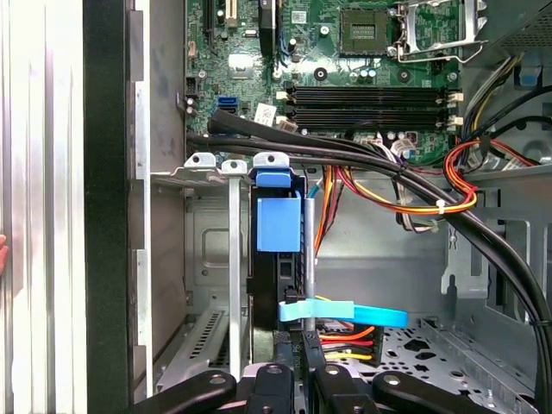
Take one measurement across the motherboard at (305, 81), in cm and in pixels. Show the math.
Real span ≈ 24.3 cm
Edges: (185, 81), (458, 81)
Span in the image = 458 - 185 = 273 px
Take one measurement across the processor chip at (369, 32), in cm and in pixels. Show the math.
Real span ≈ 4.1 cm
Edges: (340, 32), (386, 32)
Span in the image = 386 - 340 = 46 px
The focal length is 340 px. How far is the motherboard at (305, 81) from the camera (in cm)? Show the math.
Distance = focal length × real span / span in the image = 340 × 24.3 / 273 = 30.3 cm
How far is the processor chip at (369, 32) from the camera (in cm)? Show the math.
Distance = focal length × real span / span in the image = 340 × 4.1 / 46 = 30.3 cm
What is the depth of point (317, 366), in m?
0.118
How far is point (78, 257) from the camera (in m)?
0.323
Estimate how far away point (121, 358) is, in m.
0.150
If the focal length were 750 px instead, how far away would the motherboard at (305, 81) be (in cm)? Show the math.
Distance = focal length × real span / span in the image = 750 × 24.3 / 273 = 66.8 cm
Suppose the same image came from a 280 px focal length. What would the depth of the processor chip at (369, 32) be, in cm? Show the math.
Distance = focal length × real span / span in the image = 280 × 4.1 / 46 = 25.0 cm
